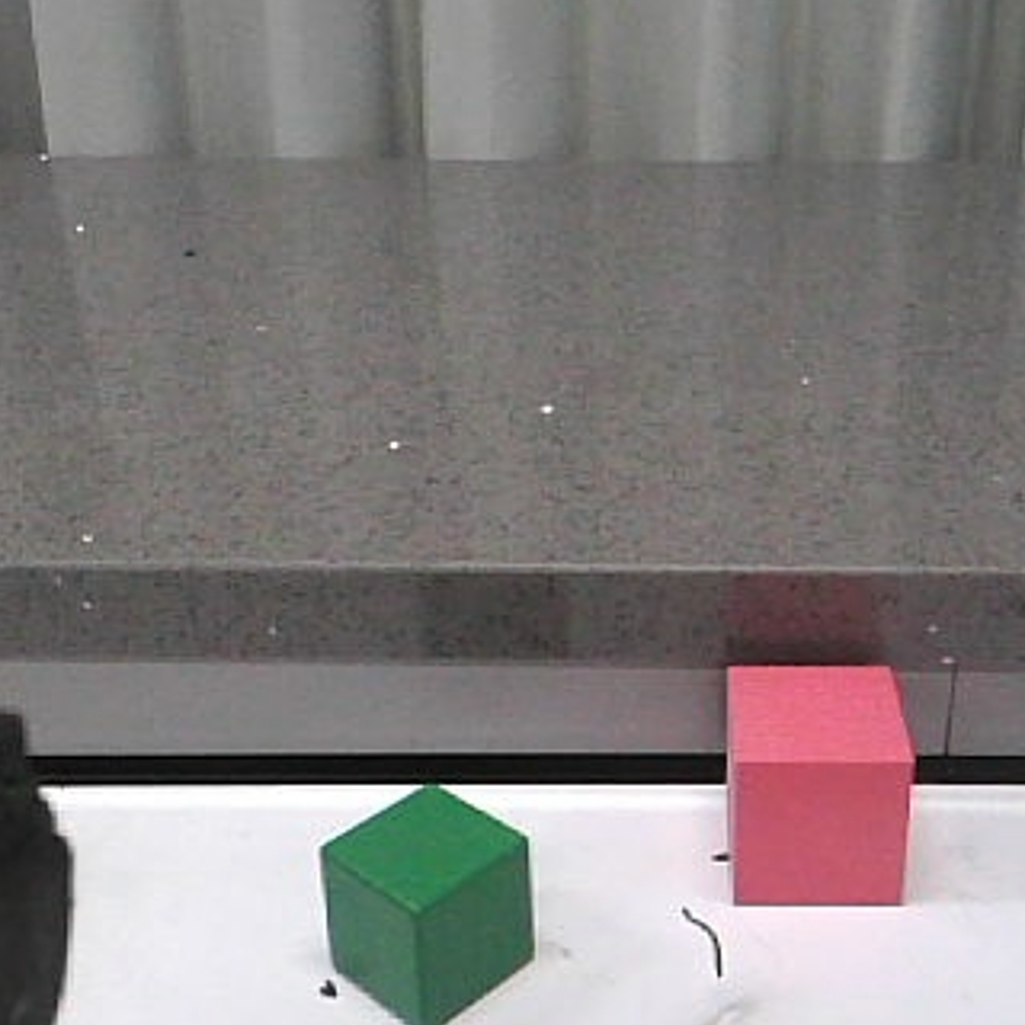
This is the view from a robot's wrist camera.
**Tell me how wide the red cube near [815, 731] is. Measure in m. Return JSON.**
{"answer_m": 0.060}

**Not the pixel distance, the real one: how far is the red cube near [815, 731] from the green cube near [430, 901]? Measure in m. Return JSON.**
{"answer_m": 0.141}

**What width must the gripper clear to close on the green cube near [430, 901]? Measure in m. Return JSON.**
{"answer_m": 0.074}

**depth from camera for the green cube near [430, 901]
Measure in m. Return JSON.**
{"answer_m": 0.469}

